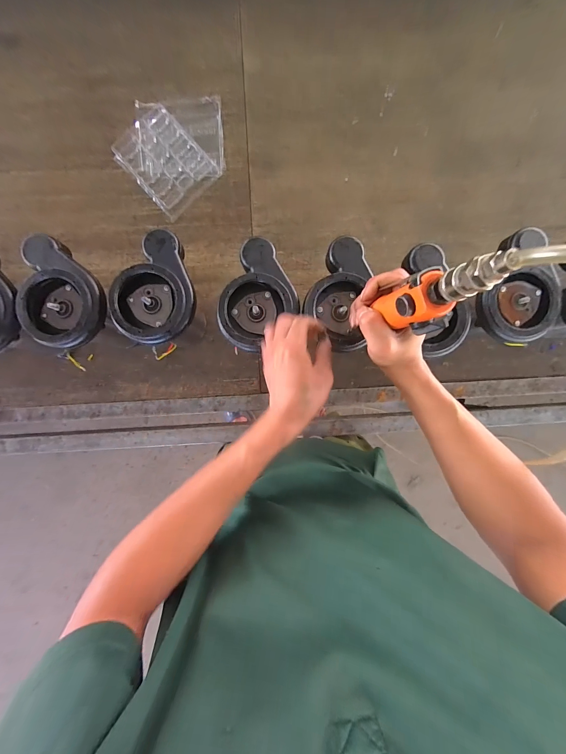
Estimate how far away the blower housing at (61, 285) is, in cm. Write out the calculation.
Endpoints: (52, 237), (52, 348)
Real size ~ 16.7 cm
Apparent size = 348 - 237 = 111 px
Focal length ~ 280 px
Depth = focal length * real size / apparent size = 280 * 16.7 / 111 = 42.1 cm
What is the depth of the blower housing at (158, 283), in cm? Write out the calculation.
Endpoints: (152, 230), (151, 346)
Real size ~ 17.8 cm
Apparent size = sqrt((152 - 151)**2 + (346 - 230)**2) = 116 px
Depth = focal length * real size / apparent size = 280 * 17.8 / 116 = 43.0 cm
